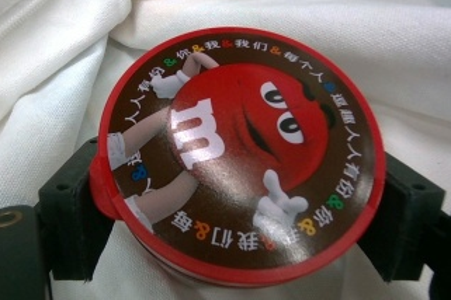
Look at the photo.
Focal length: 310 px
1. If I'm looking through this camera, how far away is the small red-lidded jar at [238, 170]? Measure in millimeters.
65 mm
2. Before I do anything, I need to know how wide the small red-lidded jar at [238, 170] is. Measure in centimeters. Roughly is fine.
6 cm
